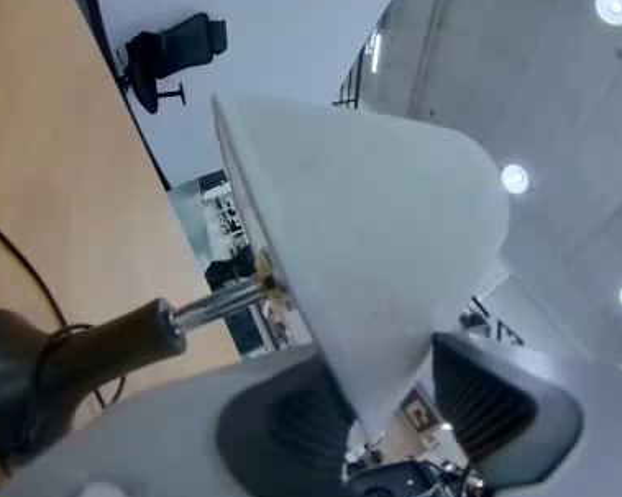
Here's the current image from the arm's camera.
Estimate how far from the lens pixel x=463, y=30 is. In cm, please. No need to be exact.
approximately 316 cm

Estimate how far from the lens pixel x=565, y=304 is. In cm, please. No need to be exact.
approximately 282 cm

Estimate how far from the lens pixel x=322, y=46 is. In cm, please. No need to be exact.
approximately 205 cm

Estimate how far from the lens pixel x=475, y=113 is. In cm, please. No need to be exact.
approximately 386 cm

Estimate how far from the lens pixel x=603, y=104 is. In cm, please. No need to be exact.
approximately 158 cm

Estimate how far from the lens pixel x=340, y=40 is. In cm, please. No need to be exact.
approximately 203 cm

